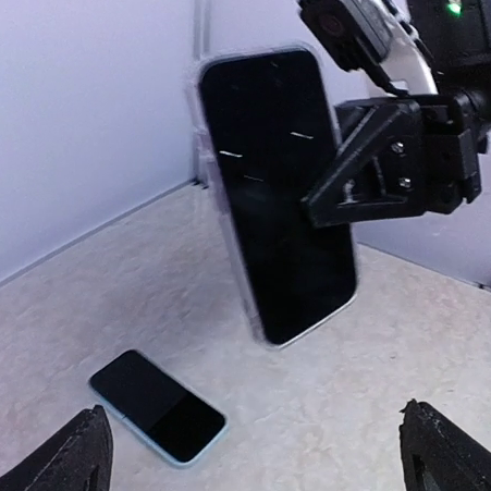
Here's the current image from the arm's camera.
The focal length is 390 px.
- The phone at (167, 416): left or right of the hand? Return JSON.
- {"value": "left"}
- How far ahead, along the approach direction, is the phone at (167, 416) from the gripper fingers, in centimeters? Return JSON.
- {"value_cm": 17.4}
